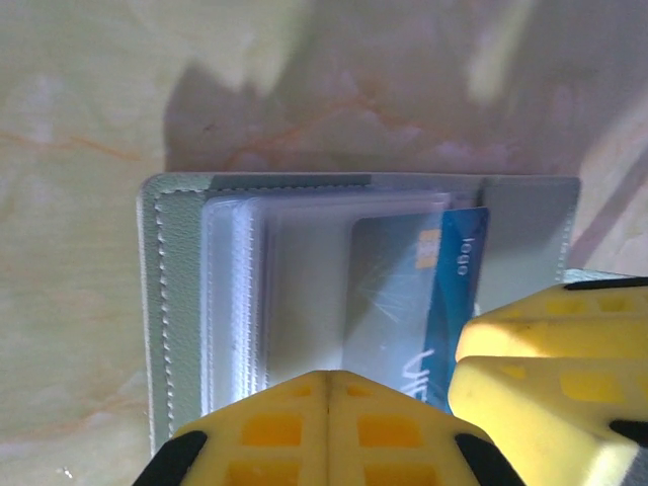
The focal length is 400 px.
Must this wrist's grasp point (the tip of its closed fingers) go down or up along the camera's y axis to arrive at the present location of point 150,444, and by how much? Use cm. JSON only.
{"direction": "down", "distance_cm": 1.9}

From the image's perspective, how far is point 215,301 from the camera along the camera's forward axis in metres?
0.084

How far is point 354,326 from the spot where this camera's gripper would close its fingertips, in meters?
0.012

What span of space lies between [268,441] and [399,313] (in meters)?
0.051

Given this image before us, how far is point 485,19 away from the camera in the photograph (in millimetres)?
118

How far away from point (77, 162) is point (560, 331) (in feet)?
0.390

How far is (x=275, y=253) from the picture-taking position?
0.276ft

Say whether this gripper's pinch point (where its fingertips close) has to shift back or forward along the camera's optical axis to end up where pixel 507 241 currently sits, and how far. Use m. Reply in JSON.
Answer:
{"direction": "forward", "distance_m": 0.045}

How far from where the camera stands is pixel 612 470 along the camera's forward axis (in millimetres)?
66

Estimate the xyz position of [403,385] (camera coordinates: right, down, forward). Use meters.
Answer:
(0.024, 0.042, 0.117)

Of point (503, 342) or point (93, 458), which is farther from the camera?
point (503, 342)

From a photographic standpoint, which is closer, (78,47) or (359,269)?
(78,47)

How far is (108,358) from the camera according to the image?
0.086 m

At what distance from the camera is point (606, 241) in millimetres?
196

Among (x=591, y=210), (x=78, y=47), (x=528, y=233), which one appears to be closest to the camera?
(x=78, y=47)

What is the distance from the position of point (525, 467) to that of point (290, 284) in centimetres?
6.1

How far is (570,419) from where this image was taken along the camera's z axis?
0.234 feet

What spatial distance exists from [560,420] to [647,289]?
0.062 metres

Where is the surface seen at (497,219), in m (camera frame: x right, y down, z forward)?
(0.059, -0.008, 0.134)

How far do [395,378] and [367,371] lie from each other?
1.2 centimetres

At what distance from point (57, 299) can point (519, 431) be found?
97 mm

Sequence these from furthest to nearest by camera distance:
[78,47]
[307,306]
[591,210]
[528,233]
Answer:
1. [591,210]
2. [528,233]
3. [307,306]
4. [78,47]

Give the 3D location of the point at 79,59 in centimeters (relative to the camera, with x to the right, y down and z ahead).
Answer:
(-4.4, -3.3, 7.0)

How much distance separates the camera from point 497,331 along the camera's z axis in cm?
11.1

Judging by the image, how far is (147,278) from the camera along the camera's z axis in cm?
8.0

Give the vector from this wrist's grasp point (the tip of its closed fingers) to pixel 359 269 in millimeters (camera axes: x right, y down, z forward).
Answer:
(8, -23, 2)

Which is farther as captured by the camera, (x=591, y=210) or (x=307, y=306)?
(x=591, y=210)
